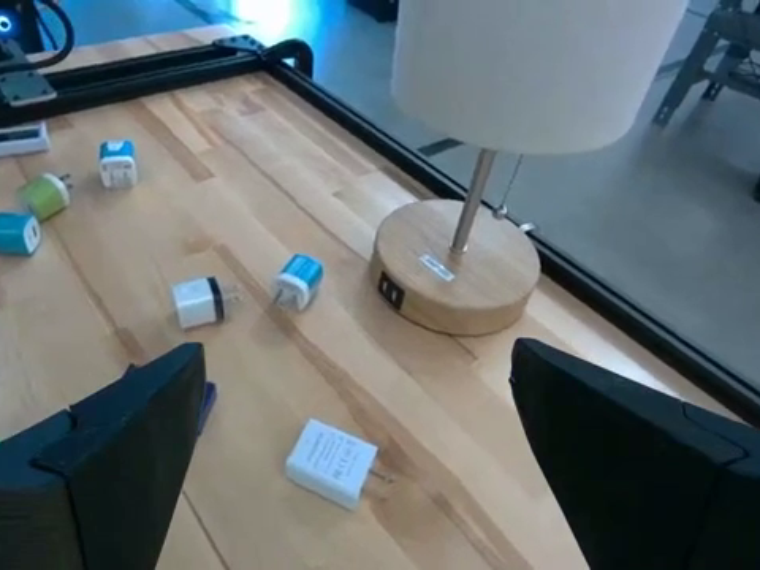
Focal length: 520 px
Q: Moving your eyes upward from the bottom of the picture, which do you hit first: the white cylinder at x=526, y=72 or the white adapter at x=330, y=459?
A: the white adapter
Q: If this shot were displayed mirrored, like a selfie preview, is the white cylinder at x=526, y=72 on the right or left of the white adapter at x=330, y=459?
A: left
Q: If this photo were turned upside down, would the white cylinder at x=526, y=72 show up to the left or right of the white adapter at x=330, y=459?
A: left
